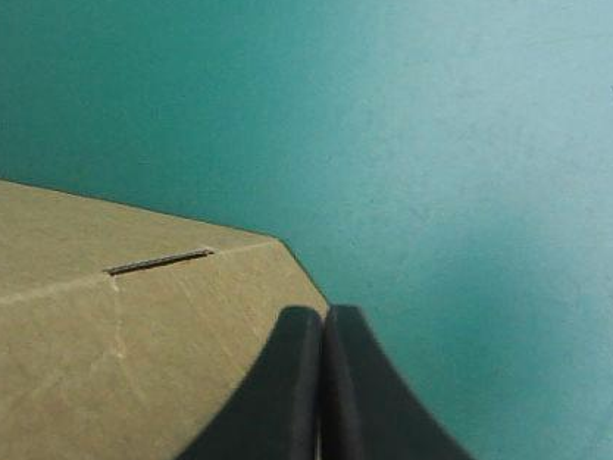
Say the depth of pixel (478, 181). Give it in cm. It's 25.4 cm away.
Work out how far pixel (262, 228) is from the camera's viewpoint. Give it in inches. That's 10.8 in.
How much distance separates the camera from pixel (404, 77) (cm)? About 26.1 cm from the camera.
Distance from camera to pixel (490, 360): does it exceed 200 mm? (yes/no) Yes
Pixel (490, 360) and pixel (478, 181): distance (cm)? Looks like 6.2 cm.
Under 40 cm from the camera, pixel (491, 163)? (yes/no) Yes
